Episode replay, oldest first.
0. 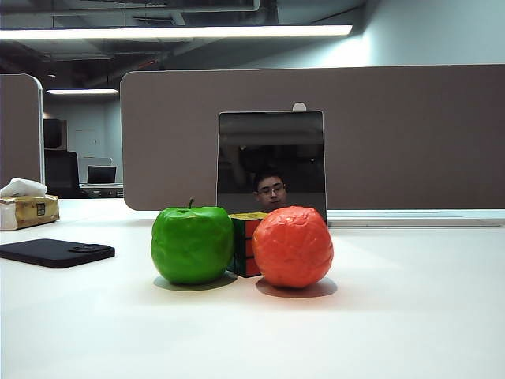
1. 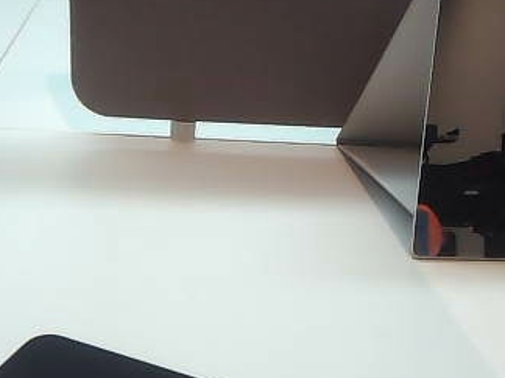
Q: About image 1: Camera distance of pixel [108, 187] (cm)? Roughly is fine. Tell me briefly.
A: That's 55 centimeters.
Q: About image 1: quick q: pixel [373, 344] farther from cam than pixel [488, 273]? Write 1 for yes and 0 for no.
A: 0
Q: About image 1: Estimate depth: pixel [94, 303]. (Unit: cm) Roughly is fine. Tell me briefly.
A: Depth: 41 centimeters.
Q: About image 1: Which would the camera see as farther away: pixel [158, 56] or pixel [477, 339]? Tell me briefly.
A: Pixel [158, 56] is farther.
